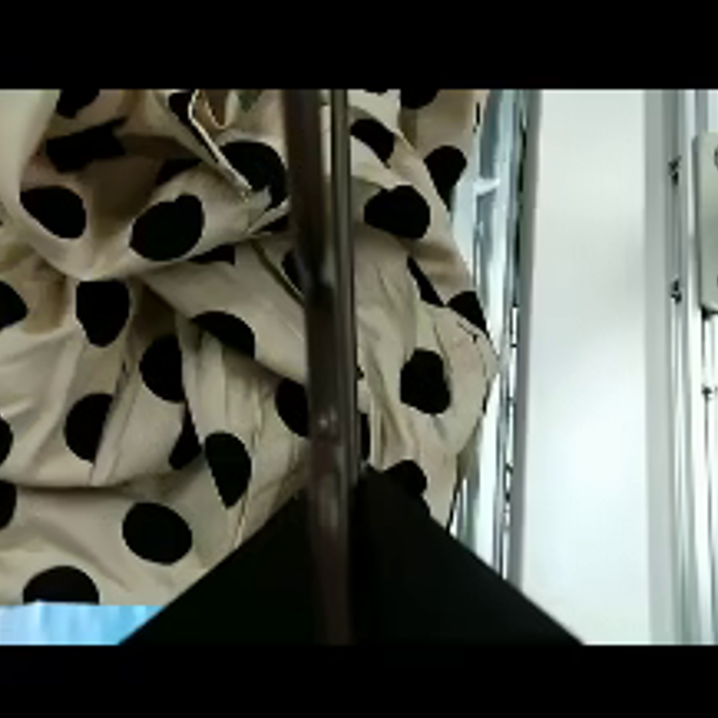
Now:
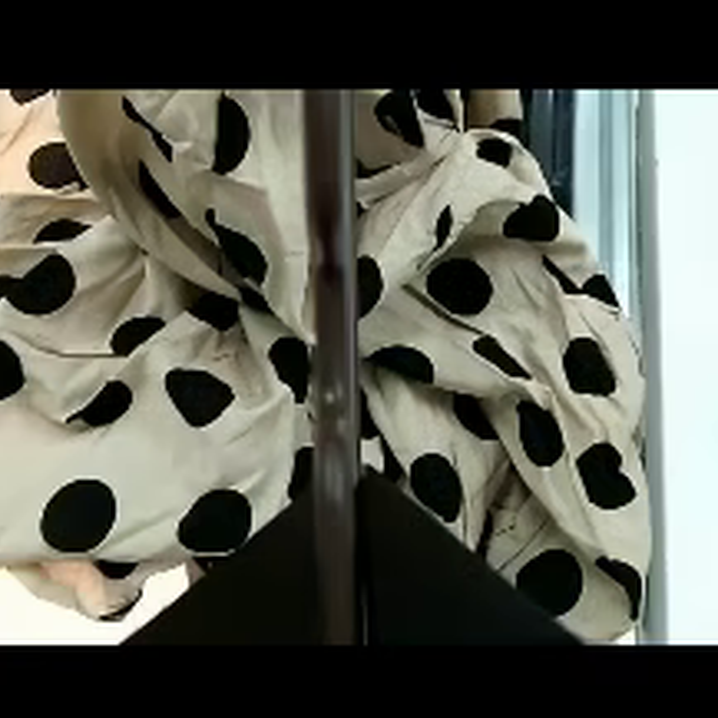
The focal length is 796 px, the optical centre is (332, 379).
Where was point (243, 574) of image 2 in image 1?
on the gripper
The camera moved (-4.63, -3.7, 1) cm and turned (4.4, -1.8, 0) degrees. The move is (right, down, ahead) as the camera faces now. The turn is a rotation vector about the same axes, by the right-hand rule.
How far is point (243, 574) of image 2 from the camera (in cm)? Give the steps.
Match in image 1: it moves with the camera, so can't triangulate
Depth ≈ 8.0 cm
